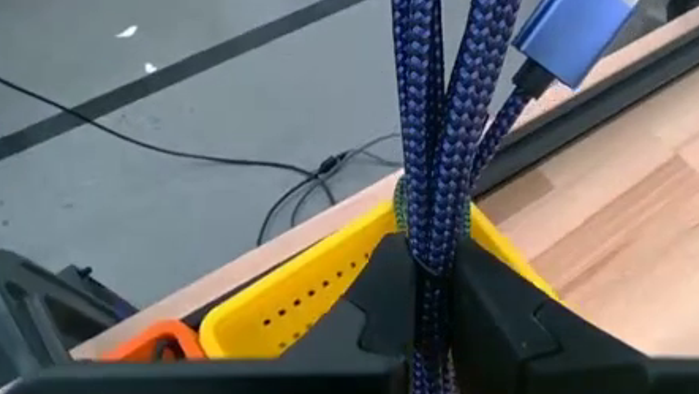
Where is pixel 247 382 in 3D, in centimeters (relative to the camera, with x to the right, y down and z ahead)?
(-0.7, 1.3, 3.6)

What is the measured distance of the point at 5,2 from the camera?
5.311ft

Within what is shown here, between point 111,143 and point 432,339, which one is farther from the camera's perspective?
point 111,143

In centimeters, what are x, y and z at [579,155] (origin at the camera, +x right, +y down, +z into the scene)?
(13.6, -2.4, 29.2)

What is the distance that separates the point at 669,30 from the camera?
1.043 ft

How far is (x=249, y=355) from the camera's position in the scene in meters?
0.209

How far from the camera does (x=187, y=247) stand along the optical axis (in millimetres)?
1199

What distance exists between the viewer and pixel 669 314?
9.69 inches

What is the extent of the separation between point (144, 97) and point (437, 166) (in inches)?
57.66

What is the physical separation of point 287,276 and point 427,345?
0.106m

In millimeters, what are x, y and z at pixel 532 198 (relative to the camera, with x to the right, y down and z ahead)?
(102, 1, 280)

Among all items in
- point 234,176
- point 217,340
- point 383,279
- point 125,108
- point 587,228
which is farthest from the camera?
point 125,108

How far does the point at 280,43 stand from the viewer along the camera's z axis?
1478 millimetres

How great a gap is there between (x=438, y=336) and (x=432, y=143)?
0.036 m

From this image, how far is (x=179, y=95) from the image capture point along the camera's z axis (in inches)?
55.32

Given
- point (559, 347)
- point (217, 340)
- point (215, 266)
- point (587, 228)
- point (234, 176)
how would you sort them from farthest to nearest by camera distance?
point (234, 176), point (215, 266), point (587, 228), point (217, 340), point (559, 347)

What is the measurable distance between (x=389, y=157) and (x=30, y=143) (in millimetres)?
925

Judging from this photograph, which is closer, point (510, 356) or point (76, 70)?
point (510, 356)

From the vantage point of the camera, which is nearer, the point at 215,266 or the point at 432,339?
the point at 432,339

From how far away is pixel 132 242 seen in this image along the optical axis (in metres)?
1.212

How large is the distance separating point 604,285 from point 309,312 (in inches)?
5.96

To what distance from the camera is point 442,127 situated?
0.088m

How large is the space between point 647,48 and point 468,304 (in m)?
0.309
